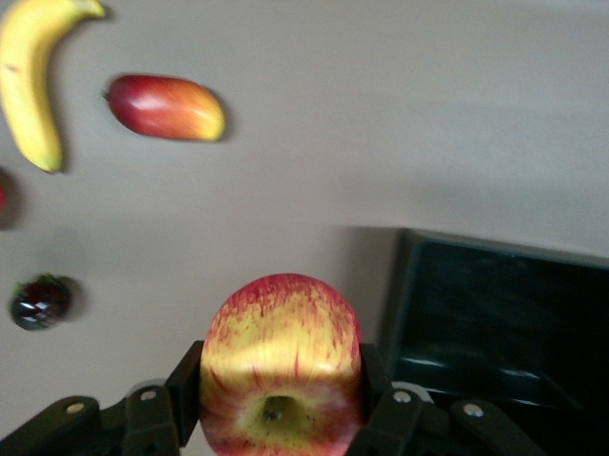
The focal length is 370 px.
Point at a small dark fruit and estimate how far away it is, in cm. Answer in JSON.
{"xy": [41, 301], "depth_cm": 41.7}
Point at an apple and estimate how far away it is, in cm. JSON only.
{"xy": [281, 361], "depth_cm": 12.2}
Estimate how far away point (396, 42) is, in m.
0.41
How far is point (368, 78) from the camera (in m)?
0.42
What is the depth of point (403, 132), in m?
0.43
